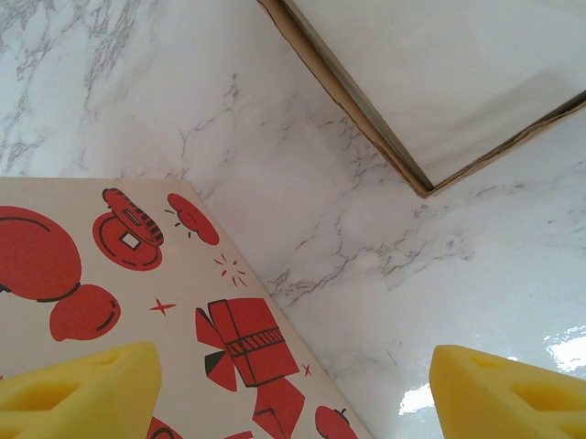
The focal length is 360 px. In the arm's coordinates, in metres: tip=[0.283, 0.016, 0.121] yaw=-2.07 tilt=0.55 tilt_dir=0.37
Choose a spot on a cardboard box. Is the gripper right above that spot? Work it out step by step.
Cardboard box: pixel (294, 26)
Where the gripper would land: (385, 274)
Error right in the picture ≈ -0.037 m
Error up in the picture ≈ 0.121 m
Picture right, in the arm's axes = (cos(yaw), sin(yaw)) = (cos(-2.07), sin(-2.07)) = (-0.479, -0.878)
Picture up, in the arm's axes = (-sin(yaw), cos(yaw)) = (0.878, -0.479)
Move = error right × picture right + error up × picture up = -0.037 × (-0.479, -0.878) + 0.121 × (0.878, -0.479) = (0.124, -0.025) m
Goal = tip + move = (0.283, 0.016) + (0.124, -0.025) = (0.407, -0.009) m
Distance to move = √(0.124² + (-0.025)²) = 0.126 m
Lined up (within 0.02 m)? 0.126 ≥ 0.02, so no
